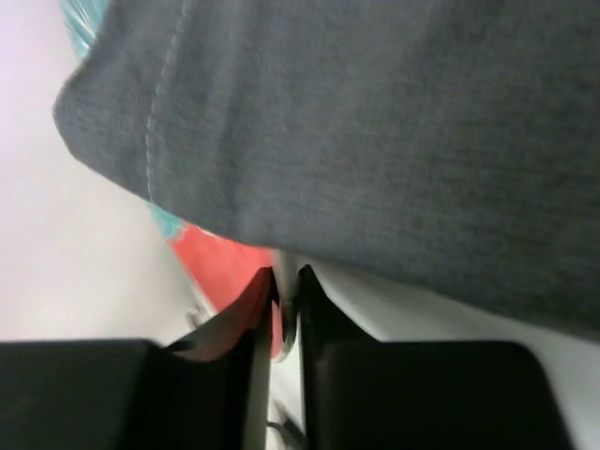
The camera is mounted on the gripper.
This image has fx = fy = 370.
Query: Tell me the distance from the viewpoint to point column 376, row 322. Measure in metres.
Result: 0.133
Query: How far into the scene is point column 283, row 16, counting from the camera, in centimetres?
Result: 8.5
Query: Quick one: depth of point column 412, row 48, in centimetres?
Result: 6.7
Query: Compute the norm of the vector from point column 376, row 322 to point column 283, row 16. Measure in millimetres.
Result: 100
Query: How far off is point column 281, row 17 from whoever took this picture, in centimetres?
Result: 8.5
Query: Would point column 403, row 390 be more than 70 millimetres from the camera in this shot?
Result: No
